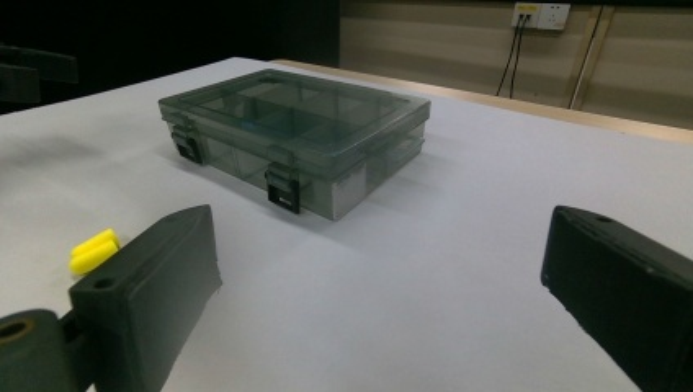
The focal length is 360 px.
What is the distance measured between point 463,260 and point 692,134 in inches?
14.09

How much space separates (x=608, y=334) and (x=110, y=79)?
94.4 cm

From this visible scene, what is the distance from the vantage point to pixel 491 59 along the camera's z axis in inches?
54.74

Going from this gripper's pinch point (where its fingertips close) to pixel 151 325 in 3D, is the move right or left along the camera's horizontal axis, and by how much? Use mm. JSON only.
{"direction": "left", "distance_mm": 44}

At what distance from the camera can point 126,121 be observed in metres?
0.40

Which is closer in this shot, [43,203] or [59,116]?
[43,203]

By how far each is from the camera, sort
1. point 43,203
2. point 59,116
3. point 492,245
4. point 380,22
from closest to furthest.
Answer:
point 492,245 < point 43,203 < point 59,116 < point 380,22

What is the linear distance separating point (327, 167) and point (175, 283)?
0.14 meters

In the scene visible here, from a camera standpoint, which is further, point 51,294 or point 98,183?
point 98,183

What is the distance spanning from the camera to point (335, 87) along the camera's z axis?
337 mm

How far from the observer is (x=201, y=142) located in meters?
0.29

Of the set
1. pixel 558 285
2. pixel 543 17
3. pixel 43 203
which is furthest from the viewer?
pixel 543 17

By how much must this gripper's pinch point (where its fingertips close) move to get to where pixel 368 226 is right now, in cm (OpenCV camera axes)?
(0.6, 1.3, 11.9)

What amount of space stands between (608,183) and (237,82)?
33.2 cm

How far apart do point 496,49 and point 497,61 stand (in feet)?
0.14

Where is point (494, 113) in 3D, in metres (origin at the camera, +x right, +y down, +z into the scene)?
(0.160, -0.089, 0.383)

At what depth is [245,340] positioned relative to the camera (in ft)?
0.54

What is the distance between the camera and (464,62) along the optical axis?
57.10 inches

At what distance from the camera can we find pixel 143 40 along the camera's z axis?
803 millimetres

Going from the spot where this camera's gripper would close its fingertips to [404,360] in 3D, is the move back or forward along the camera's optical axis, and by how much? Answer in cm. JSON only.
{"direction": "forward", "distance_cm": 4.2}

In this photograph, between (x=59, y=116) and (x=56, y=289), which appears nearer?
(x=56, y=289)

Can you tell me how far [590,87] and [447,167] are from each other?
1312mm

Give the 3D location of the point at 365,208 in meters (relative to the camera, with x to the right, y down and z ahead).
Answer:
(0.013, 0.009, 0.248)

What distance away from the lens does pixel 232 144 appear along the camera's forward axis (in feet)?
0.85

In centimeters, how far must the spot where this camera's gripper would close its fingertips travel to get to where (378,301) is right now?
8.4

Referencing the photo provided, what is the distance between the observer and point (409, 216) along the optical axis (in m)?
0.24

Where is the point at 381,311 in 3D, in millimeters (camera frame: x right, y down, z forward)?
(18, 57, 176)
